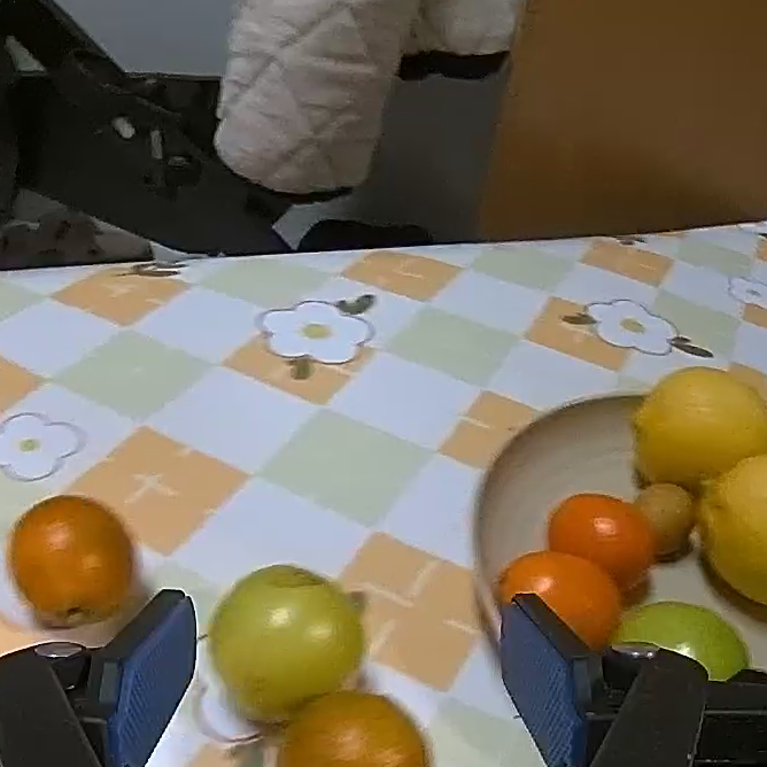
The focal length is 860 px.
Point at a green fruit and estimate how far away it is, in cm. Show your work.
Location: (284, 628)
Opposite edges: (218, 675), (350, 599)
Size in the image = √((350 - 218)² + (675 - 599)²) = 152 px
Actual size ≈ 4.4 cm
Depth = focal length · actual size / size in the image = 860 · 4.4 / 152 = 24.9 cm
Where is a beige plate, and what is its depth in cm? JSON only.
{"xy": [578, 447], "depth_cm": 35.4}
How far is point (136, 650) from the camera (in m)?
0.112
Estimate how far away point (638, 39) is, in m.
0.592
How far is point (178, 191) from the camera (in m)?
1.080
